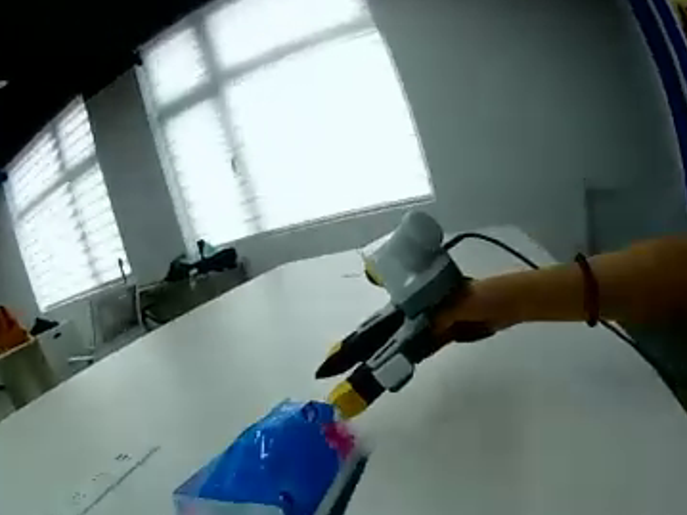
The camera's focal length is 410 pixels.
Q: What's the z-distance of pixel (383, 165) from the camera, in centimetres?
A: 241.8 centimetres
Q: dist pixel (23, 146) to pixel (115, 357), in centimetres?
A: 413.6 centimetres
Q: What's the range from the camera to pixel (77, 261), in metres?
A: 3.363 metres
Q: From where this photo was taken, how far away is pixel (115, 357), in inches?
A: 38.1 inches
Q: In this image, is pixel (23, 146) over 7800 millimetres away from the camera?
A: no
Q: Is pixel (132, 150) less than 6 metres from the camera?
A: yes
